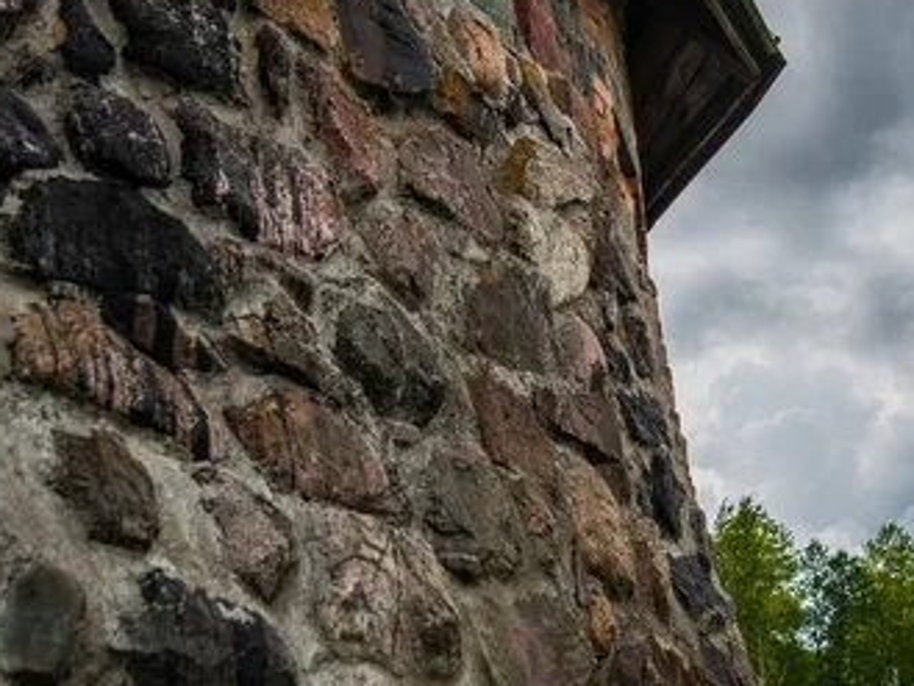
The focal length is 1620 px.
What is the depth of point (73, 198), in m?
2.295
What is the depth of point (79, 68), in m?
2.322
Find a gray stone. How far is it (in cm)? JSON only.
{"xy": [112, 243], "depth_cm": 230.3}
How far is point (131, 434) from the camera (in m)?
2.281
